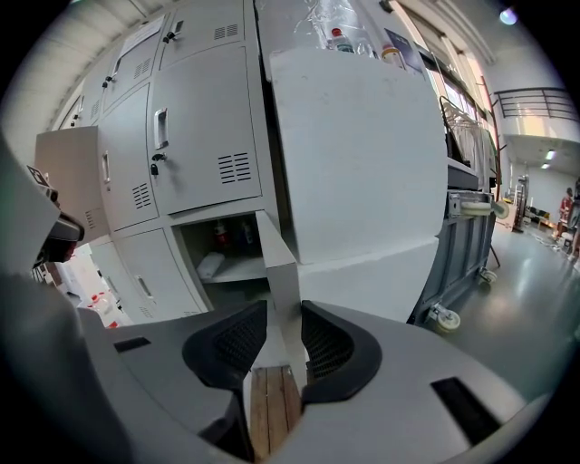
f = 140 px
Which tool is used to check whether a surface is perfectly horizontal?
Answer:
A spirit level
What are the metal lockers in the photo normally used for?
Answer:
They are used to store belongings or supplies securely.
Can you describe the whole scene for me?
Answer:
A gripper with black fingertips points toward grey metal lockers, some of them open, next to a large plain white surface. On the right, a wheeled grey cart stands on a shiny floor. Beyond it is a large room with a railing higher up.
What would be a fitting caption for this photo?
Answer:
A robotic gripper faces a bank of grey metal lockers in a large indoor space.
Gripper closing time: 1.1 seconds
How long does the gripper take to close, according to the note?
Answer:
1.1 seconds
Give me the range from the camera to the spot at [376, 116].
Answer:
213 millimetres
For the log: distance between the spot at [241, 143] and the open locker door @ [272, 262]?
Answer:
284 millimetres
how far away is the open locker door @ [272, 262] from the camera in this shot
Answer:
101 millimetres
